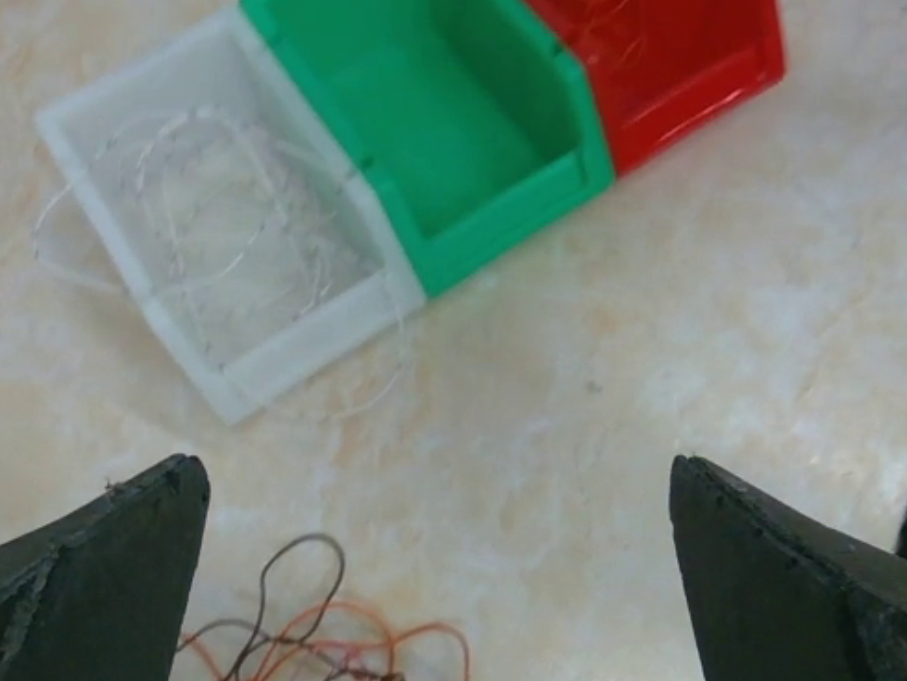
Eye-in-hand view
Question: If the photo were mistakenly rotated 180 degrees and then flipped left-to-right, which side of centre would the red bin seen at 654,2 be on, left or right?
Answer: right

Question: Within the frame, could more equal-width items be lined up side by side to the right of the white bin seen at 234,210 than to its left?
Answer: yes

